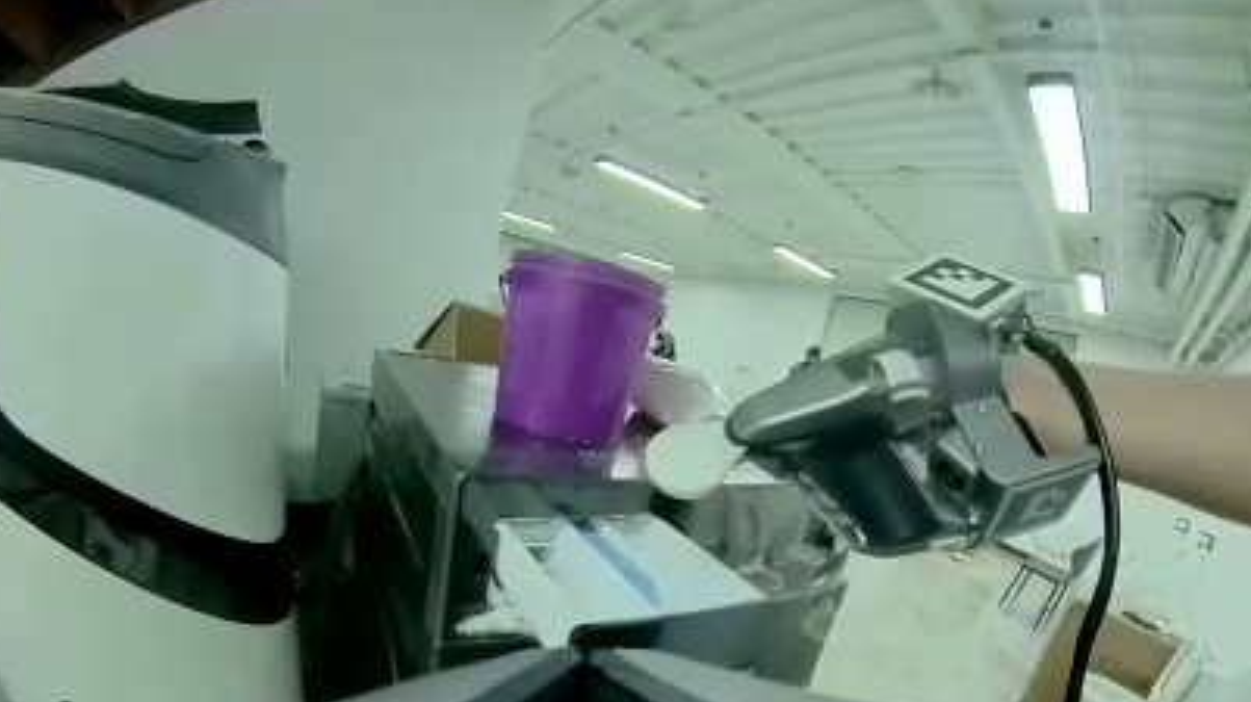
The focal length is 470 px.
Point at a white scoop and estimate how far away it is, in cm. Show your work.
Position in the image: (681, 460)
Edge pixels: (654, 482), (724, 435)
Size in pixels = √((724 - 654)² + (482 - 435)²) = 84 px
Real size ≈ 4.7 cm
Depth = focal length × real size / size in pixels = 470 × 4.7 / 84 = 26.3 cm
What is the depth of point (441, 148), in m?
1.513
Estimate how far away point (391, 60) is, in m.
1.277
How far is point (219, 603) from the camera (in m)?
0.359
